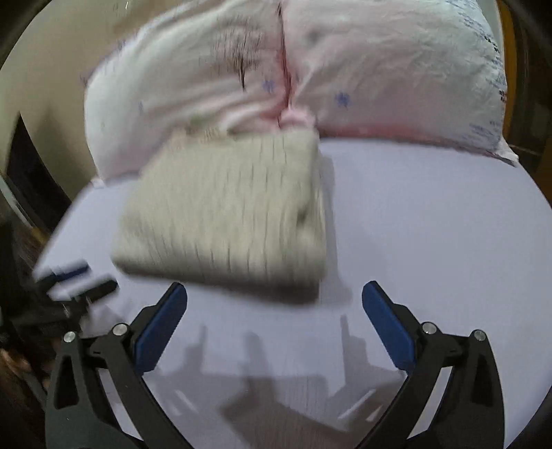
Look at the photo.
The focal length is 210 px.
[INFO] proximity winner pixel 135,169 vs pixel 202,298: pixel 202,298
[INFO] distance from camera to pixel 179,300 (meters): 0.099
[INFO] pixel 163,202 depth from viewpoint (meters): 0.189
